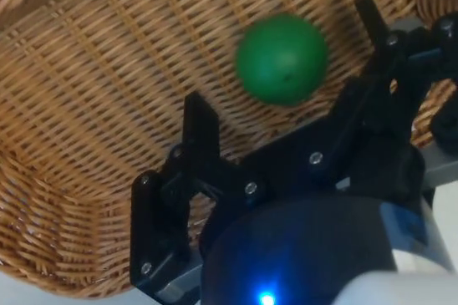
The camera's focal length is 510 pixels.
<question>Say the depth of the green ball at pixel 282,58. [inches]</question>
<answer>Approximately 9.2 in.</answer>
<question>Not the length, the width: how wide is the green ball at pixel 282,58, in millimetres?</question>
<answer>Approximately 44 mm.</answer>
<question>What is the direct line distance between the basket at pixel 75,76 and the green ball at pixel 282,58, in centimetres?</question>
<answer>Approximately 11.3 cm.</answer>
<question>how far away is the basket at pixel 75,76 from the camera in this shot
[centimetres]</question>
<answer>Approximately 27.3 cm.</answer>
